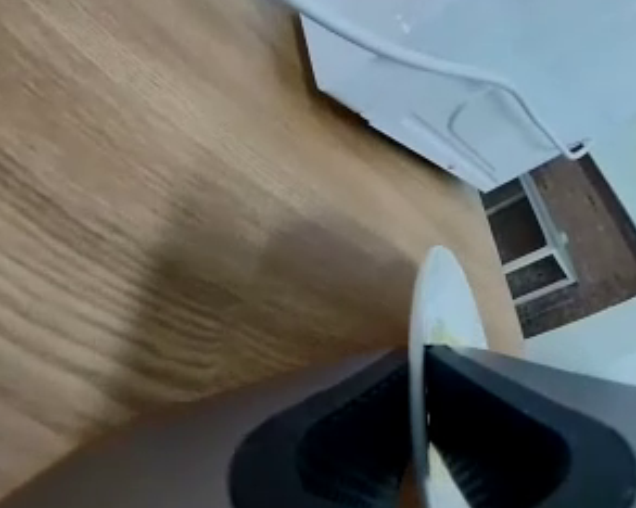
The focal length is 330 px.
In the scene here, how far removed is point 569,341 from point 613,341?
0.345m

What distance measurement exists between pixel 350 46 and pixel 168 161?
3.88 inches

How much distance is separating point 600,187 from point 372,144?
3424 millimetres

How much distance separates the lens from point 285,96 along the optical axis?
162 millimetres

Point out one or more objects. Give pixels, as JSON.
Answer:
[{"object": "plate", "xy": [443, 337]}]

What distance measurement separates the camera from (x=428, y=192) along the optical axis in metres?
0.269

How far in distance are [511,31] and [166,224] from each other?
17.0cm

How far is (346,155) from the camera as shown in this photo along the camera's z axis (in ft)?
0.612

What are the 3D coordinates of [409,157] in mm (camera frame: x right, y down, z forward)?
(76, -82, 265)

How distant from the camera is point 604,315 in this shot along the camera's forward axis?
1931 millimetres

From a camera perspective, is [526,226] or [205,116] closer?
[205,116]

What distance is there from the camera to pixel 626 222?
2.081 meters

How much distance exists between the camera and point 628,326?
1770 millimetres

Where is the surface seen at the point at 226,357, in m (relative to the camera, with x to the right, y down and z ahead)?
(-0.027, 0.030, 0.100)

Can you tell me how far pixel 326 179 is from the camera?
0.540ft

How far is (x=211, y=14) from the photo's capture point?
13.7 centimetres

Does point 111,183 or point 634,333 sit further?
point 634,333

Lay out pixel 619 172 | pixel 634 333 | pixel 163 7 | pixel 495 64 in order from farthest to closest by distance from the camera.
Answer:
pixel 619 172 → pixel 634 333 → pixel 495 64 → pixel 163 7
